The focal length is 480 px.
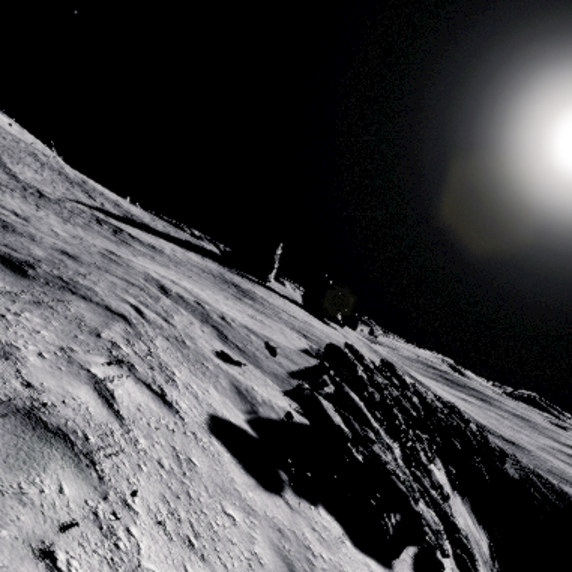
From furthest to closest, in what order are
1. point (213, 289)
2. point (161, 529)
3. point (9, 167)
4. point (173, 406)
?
1. point (9, 167)
2. point (213, 289)
3. point (173, 406)
4. point (161, 529)

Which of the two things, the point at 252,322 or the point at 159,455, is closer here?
the point at 159,455

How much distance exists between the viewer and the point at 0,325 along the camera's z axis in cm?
423

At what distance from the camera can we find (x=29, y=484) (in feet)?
7.58

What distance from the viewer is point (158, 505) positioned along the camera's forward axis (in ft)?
10.7

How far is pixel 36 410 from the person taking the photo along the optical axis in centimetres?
307

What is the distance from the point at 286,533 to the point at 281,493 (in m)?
0.80

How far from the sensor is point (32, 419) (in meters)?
2.93

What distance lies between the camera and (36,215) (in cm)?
1842

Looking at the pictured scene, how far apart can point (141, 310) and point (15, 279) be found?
7.79 feet

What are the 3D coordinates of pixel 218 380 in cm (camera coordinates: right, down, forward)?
(-115, 162, 787)

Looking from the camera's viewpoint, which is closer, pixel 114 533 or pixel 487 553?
pixel 114 533

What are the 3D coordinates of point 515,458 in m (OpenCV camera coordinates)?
(20.20, 15.41, 41.40)

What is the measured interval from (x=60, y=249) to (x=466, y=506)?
75.4ft

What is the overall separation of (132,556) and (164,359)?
4.15m

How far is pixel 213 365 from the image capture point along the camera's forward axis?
8.31 metres

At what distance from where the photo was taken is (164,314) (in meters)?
9.60

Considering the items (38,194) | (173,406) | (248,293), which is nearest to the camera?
(173,406)

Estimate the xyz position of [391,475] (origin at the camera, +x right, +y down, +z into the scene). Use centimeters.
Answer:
(179, 327, 795)

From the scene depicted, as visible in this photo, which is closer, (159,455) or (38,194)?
(159,455)

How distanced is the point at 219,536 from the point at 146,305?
6.02 metres

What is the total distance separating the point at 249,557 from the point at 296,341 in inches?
547

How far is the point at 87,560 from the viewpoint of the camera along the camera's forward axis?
2.19 m
